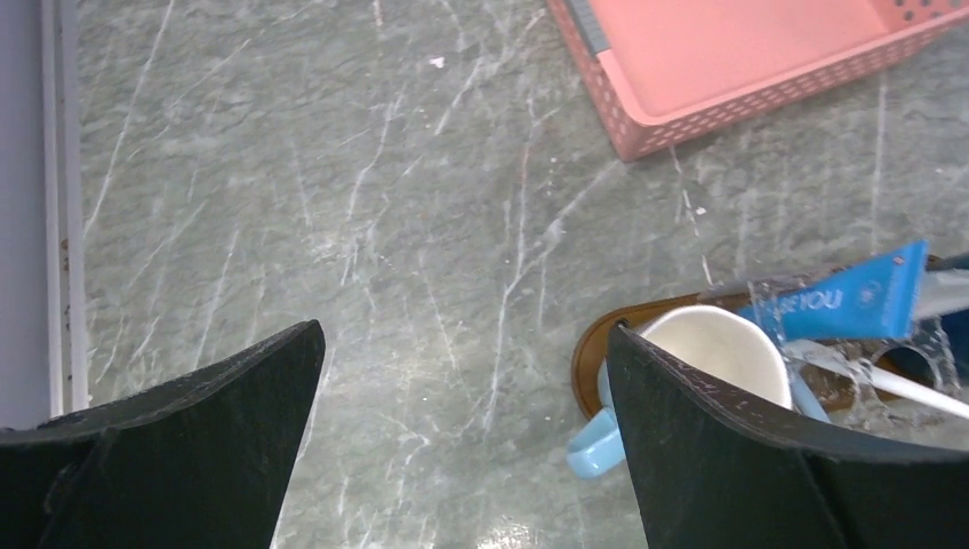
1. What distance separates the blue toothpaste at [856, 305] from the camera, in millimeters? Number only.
234
